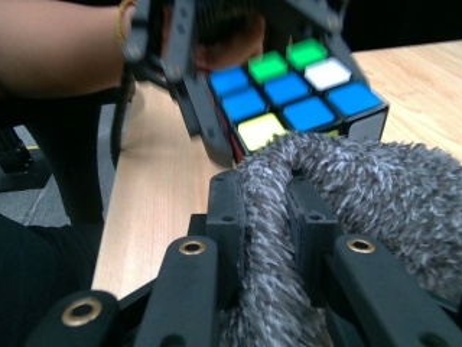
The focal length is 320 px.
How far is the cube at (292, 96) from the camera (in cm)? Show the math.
Real size ≈ 6.2 cm
Edge pixels: (217, 108), (367, 85)
Apparent size = √((367 − 217)² + (108 − 85)²) = 152 px
Depth = focal length × real size ÷ apparent size = 320 × 6.2 ÷ 152 = 13.1 cm
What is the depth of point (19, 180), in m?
1.208
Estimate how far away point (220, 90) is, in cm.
13.4
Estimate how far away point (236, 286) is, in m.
0.073
